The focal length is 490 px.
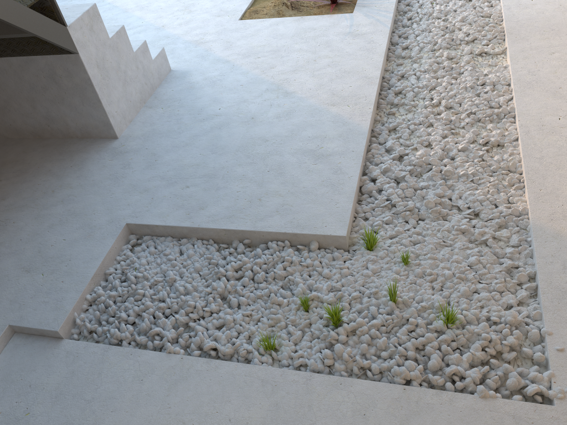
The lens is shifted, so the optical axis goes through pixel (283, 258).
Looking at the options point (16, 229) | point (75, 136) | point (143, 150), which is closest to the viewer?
point (16, 229)

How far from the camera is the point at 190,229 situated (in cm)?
255

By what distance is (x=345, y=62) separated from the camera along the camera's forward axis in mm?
3497

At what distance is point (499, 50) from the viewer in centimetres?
344

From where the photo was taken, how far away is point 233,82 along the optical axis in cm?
355

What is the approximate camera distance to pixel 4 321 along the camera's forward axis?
228 centimetres

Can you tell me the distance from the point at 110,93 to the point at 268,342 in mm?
2075

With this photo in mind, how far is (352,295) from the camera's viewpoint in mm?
2140

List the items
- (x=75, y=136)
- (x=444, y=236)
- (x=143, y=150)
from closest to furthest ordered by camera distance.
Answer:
1. (x=444, y=236)
2. (x=143, y=150)
3. (x=75, y=136)

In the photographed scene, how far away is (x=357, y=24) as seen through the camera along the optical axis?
3.89 metres

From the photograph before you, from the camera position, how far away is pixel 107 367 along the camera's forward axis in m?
2.09

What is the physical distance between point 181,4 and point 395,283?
4.12m

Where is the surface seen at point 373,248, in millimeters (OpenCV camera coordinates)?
(433, -51, 2355)

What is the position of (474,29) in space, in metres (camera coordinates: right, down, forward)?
(1.45, -1.74, 3.71)

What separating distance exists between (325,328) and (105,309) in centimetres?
106

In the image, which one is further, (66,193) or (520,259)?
(66,193)

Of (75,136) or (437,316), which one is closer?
(437,316)

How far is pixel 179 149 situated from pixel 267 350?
1567 millimetres

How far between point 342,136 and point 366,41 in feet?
4.04

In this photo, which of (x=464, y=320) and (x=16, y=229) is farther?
(x=16, y=229)

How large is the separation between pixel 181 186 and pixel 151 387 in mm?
1232

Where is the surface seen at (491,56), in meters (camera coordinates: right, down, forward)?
(1.48, -1.44, 3.46)

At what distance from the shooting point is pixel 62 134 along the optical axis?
3344 mm
